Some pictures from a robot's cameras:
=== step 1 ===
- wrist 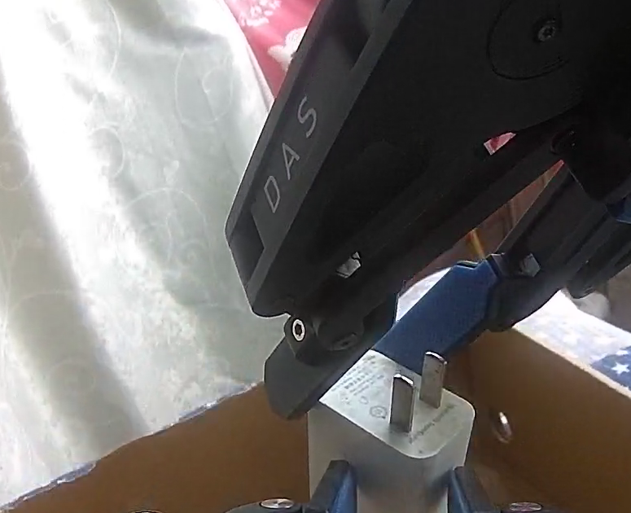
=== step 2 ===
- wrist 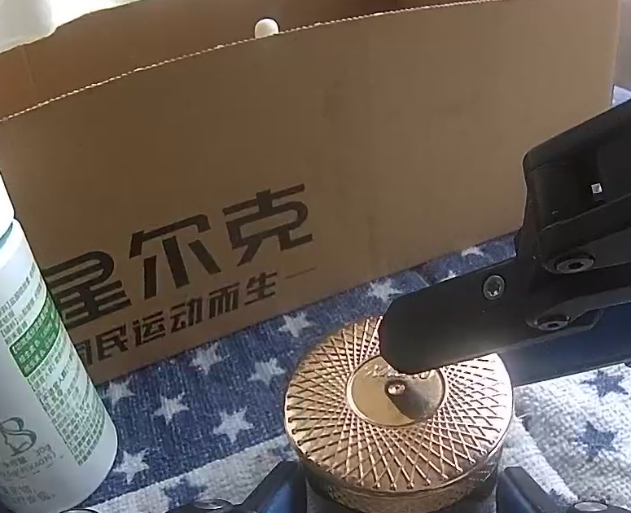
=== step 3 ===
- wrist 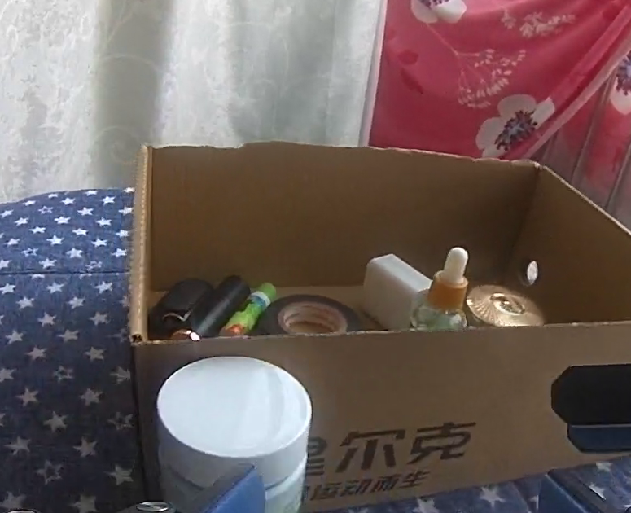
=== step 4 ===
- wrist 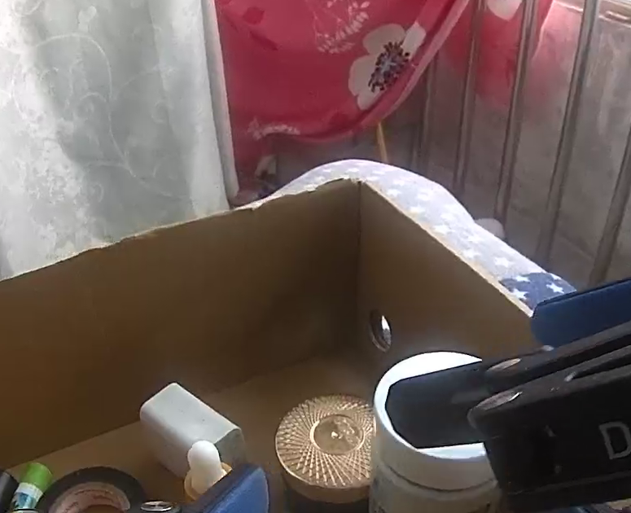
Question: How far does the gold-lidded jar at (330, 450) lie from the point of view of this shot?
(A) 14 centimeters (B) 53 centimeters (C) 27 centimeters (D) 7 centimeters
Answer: C

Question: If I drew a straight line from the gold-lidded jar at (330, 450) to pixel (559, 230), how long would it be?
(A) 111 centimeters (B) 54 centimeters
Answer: A

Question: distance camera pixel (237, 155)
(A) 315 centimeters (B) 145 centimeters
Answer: B

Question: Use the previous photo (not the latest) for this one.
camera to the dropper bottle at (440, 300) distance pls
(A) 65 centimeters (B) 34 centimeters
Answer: B

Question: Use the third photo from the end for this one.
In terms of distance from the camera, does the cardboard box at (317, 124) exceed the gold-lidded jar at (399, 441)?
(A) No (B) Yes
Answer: B

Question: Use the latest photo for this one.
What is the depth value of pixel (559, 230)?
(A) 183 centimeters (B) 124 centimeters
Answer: B

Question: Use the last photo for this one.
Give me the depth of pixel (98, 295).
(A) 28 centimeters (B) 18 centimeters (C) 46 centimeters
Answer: A

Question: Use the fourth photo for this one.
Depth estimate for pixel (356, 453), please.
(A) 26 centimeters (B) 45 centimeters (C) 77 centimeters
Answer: A

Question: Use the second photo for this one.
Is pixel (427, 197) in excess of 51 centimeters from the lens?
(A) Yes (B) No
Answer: B

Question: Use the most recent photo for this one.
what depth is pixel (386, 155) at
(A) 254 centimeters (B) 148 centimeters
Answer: B

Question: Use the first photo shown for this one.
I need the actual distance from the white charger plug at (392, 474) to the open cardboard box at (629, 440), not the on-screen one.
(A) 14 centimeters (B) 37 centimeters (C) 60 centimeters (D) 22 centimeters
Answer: A

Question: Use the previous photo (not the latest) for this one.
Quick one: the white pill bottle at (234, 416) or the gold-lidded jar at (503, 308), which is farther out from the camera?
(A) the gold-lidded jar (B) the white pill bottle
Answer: A

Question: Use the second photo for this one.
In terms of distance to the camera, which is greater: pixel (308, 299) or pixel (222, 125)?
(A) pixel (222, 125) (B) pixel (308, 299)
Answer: B

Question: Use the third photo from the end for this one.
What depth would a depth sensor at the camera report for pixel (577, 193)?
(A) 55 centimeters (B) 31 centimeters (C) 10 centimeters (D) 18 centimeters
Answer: C

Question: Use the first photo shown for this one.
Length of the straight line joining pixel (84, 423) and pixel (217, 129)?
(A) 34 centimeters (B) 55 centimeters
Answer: B

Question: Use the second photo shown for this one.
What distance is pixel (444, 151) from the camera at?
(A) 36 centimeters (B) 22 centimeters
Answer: B

